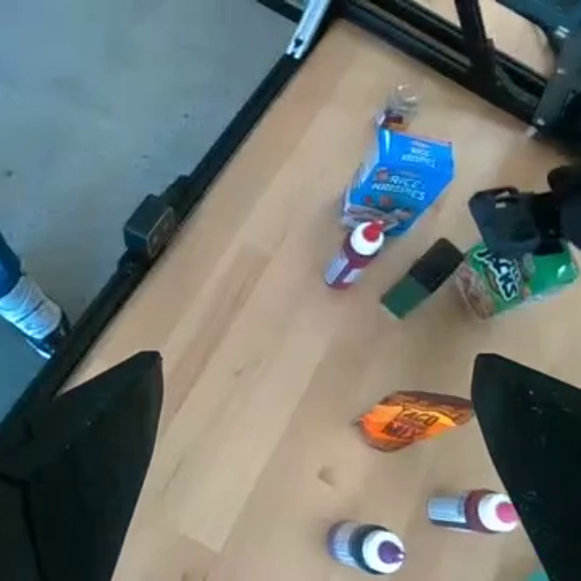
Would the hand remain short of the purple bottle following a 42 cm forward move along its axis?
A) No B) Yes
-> A) No
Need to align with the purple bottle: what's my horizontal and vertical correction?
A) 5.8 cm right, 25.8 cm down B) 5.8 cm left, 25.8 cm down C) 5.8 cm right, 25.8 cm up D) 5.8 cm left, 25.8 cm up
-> A) 5.8 cm right, 25.8 cm down
